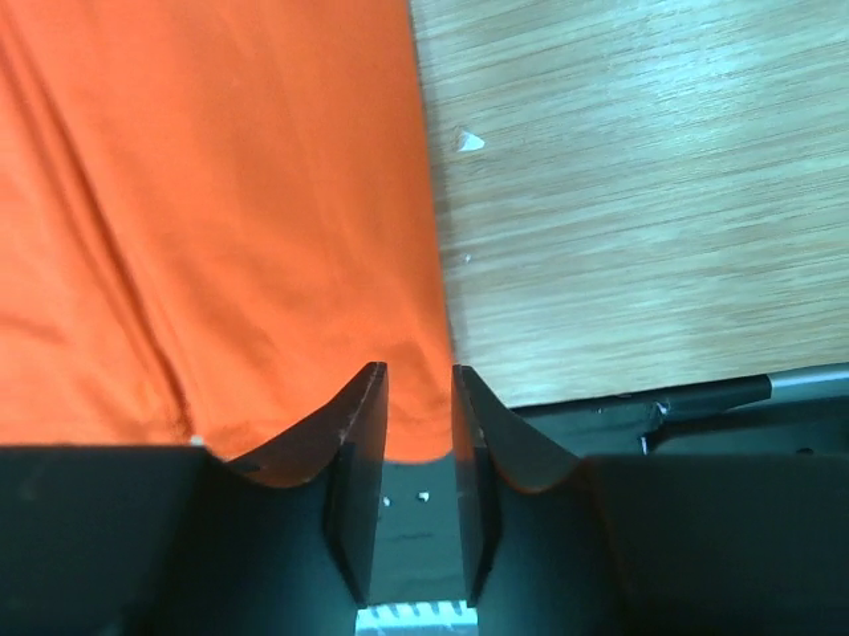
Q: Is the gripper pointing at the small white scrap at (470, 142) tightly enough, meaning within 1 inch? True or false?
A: false
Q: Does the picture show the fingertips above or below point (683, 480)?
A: above
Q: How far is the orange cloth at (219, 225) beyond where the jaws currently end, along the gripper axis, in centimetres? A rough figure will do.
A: 5 centimetres
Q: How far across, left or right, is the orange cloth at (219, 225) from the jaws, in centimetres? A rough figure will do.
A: 7 centimetres left
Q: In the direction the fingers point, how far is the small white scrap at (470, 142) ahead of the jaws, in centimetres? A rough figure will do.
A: 6 centimetres
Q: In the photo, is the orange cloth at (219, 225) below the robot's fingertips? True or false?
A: false
